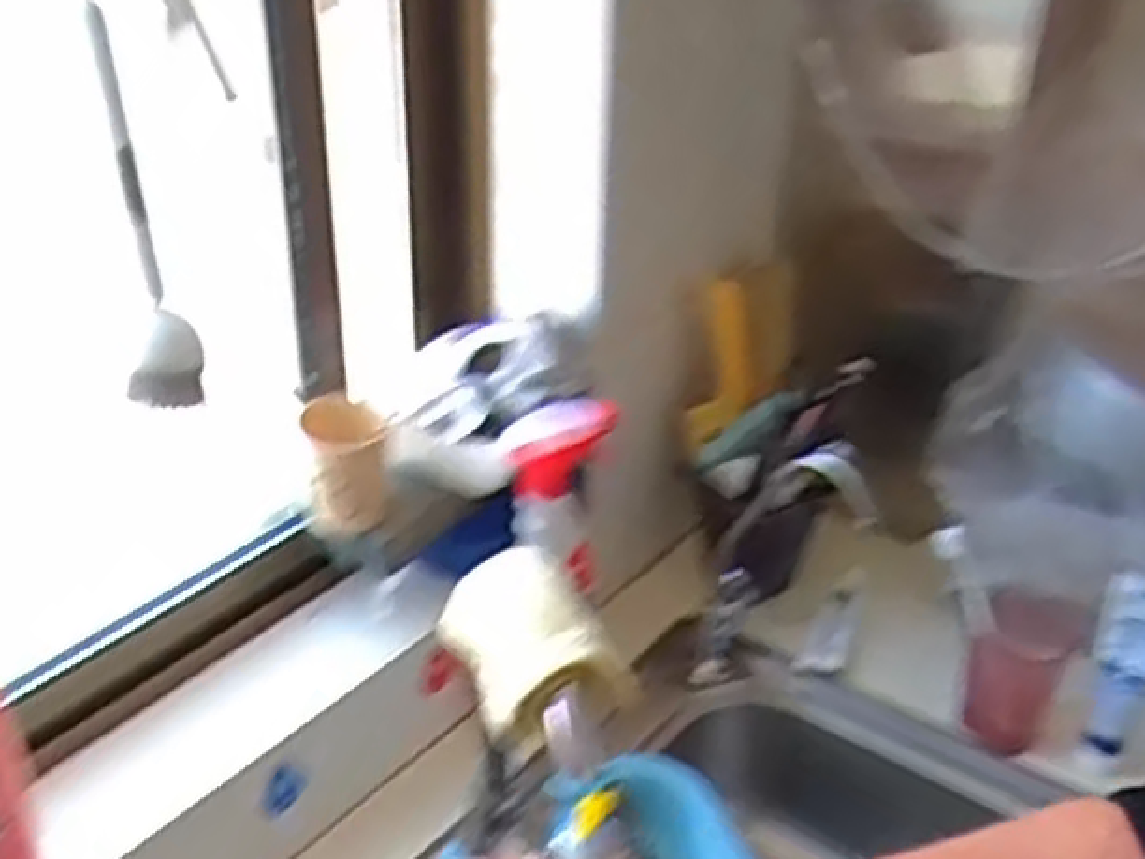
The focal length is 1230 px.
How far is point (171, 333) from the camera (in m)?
0.70
